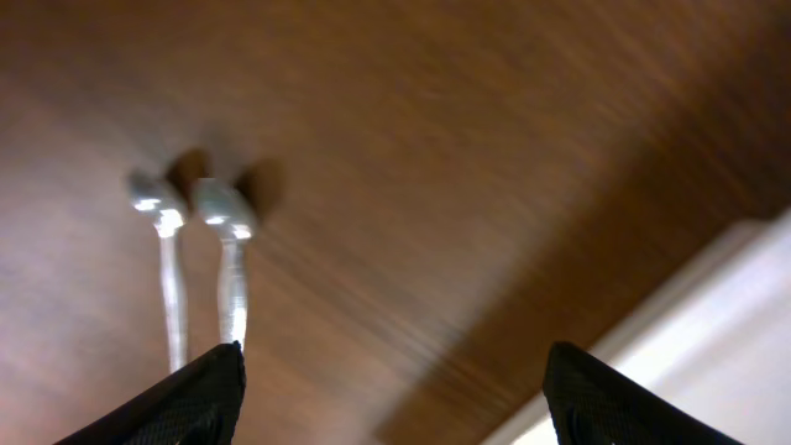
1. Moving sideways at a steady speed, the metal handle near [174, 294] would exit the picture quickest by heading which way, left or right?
left
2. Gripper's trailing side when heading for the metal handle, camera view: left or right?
right
